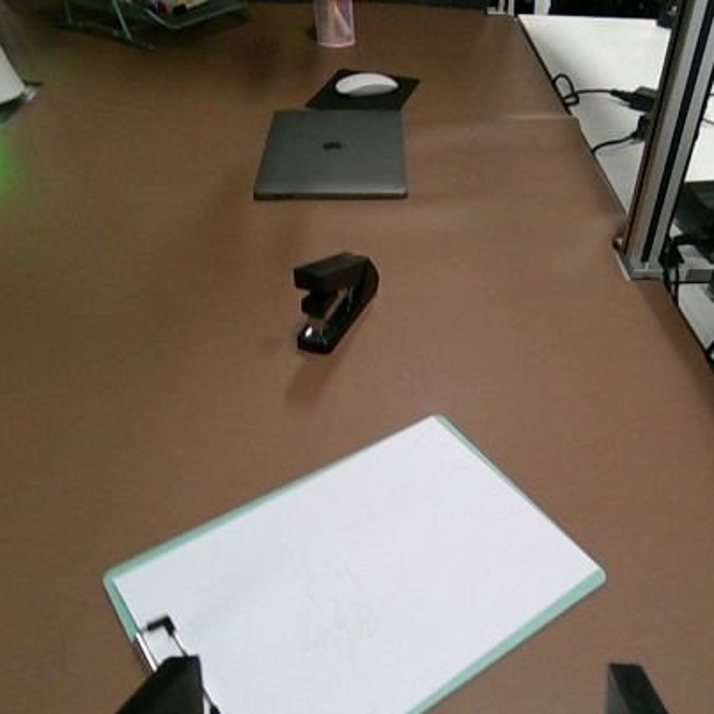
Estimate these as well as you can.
<question>What about the clipboard at (394, 571), within 20 cm of the jaw tips? (yes/no)</question>
<answer>No.</answer>
